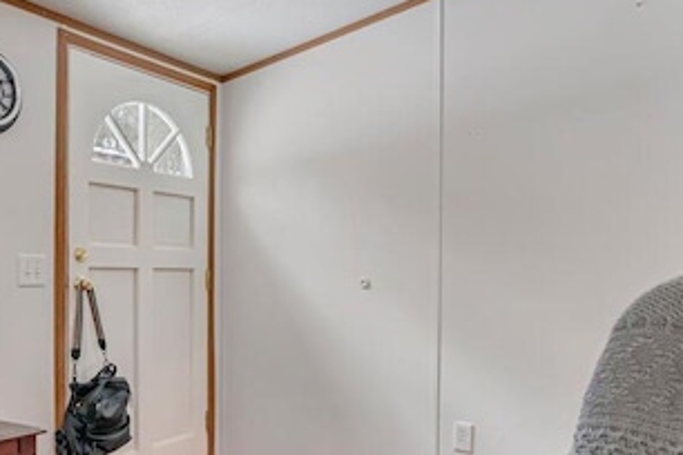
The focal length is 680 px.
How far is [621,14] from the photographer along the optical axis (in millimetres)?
2613

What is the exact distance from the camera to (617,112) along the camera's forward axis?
8.50 feet

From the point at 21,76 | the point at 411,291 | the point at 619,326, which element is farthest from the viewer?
the point at 411,291

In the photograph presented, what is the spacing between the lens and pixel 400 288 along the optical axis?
9.70 ft

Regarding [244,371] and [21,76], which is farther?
[244,371]

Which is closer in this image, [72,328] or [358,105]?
[72,328]

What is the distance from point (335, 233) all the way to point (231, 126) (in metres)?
0.85

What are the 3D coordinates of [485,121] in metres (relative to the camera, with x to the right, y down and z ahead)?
(0.55, -0.41, 2.83)

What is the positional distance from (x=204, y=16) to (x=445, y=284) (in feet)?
4.89

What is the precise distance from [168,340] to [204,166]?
91 cm

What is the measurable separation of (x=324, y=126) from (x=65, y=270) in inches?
53.3

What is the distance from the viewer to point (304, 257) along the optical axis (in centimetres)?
321

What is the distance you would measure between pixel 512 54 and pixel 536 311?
999mm

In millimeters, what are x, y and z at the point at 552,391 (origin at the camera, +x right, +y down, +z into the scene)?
(773, 619, 2605)

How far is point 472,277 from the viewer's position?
280 cm

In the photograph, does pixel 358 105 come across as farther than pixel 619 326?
Yes

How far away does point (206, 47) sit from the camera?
3.15 meters

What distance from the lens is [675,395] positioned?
4.73ft

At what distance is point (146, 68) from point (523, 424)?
7.24 ft

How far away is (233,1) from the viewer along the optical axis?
274 centimetres

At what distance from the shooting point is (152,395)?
3.00 m

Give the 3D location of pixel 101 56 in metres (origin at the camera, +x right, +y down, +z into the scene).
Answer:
(-1.03, -0.72, 2.83)

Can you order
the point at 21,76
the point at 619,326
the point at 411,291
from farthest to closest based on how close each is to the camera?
the point at 411,291 > the point at 21,76 > the point at 619,326
